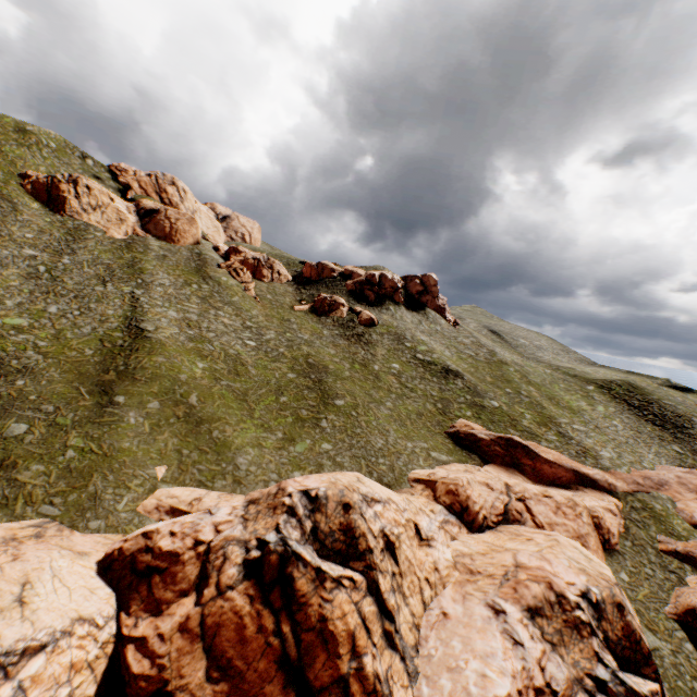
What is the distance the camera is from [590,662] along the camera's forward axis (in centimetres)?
1770

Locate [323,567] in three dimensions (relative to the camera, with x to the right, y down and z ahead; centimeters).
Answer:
(-126, 1125, 1786)

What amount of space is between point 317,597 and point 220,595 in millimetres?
4578

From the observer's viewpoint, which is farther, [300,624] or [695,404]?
[695,404]

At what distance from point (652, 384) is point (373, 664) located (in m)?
75.4

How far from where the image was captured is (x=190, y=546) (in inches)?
715

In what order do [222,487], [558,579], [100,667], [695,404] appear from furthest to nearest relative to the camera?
[695,404]
[222,487]
[558,579]
[100,667]

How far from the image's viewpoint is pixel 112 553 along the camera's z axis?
17.4 metres

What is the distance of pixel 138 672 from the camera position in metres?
14.6

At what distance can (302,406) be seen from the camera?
37.2 meters

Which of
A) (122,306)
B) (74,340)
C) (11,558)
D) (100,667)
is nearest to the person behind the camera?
(100,667)

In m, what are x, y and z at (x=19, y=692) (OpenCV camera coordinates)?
(-11.50, 11.99, 12.16)

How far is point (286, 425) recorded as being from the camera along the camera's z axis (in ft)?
112

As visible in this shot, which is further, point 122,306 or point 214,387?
point 122,306

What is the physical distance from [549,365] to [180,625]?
76.5 metres

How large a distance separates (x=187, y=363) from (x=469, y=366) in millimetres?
42408

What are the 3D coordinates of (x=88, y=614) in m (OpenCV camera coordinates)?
(-11.26, 11.54, 15.11)

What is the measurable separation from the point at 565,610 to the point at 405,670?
31.2 feet

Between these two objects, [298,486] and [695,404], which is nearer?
[298,486]

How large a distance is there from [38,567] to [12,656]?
3.54 m

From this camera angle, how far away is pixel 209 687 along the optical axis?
14.8 meters

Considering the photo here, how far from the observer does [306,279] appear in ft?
237

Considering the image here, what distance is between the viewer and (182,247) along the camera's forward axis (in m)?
59.4
